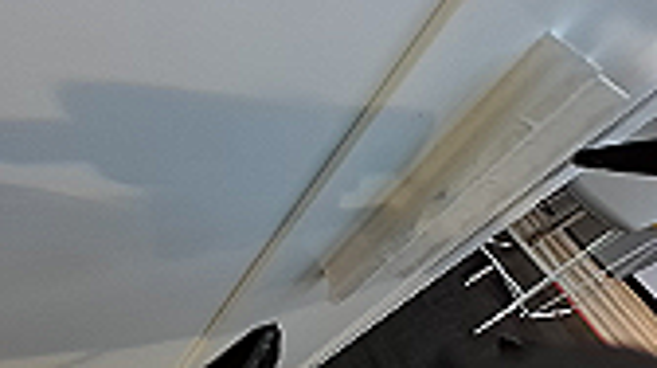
<question>Which one's nearer, the spot at x=490, y=287 or the spot at x=342, y=256?</question>
<answer>spot at x=342, y=256</answer>
<question>When you look at this picture and think about how far things are from the camera, which would you say is nearer, the spot at x=400, y=350 or the spot at x=365, y=272?</question>
<answer>spot at x=365, y=272</answer>
<question>farther from camera: the spot at x=455, y=299 or the spot at x=41, y=201?</question>
<answer>spot at x=455, y=299</answer>
<question>Could you estimate how far the spot at x=432, y=307 is from the camera, in feet? Just the number.</question>
<answer>5.3</answer>
<question>How far off is the spot at x=432, y=307 from the spot at x=365, y=272, in feet? Just the number.</question>
<answer>5.0</answer>
